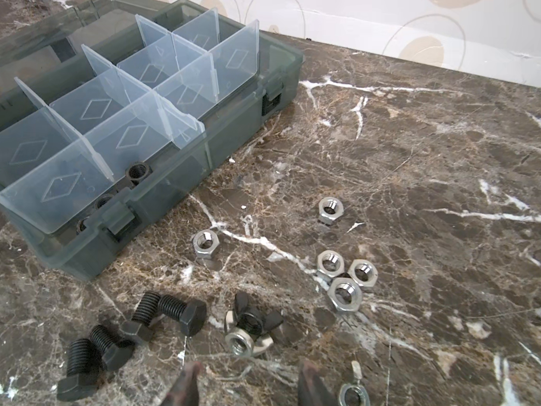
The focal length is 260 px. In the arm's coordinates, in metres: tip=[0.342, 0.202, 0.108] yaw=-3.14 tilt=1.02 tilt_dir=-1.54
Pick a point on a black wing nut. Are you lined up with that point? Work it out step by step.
Black wing nut: at (253, 313)
Spot straight below the gripper: (252, 392)
Gap right in the image ≈ 0.001 m
Gap up in the image ≈ 0.045 m
Image right, in the arm's axes = (cos(yaw), sin(yaw)) = (cos(-3.14), sin(-3.14)) = (-1.000, -0.002)
Image up, in the arm's axes = (-sin(yaw), cos(yaw)) = (0.002, -1.000)
Move = gap right * image right + gap up * image up = 0.001 * (-1.000, -0.002) + 0.045 * (0.002, -1.000) = (-0.001, -0.045) m
Target = tip + move = (0.342, 0.202) + (-0.001, -0.045) = (0.341, 0.157) m
Distance to move = sqrt((-0.001)^2 + (-0.045)^2) = 0.045 m
Lined up (within 0.02 m)? 0.045 >= 0.02, so no
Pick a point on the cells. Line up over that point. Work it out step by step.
Cells: at (100, 108)
Spot straight below the gripper: (252, 392)
Gap right in the image ≈ -0.156 m
Gap up in the image ≈ 0.233 m
Image right, in the arm's axes = (cos(yaw), sin(yaw)) = (cos(-3.14), sin(-3.14)) = (-1.000, -0.002)
Image up, in the arm's axes = (-sin(yaw), cos(yaw)) = (0.002, -1.000)
Move = gap right * image right + gap up * image up = -0.156 * (-1.000, -0.002) + 0.233 * (0.002, -1.000) = (0.156, -0.233) m
Target = tip + move = (0.342, 0.202) + (0.156, -0.233) = (0.498, -0.031) m
Distance to move = sqrt(0.156^2 + (-0.233)^2) = 0.280 m
Lined up to begin with (within 0.02 m)? 0.280 >= 0.02, so no
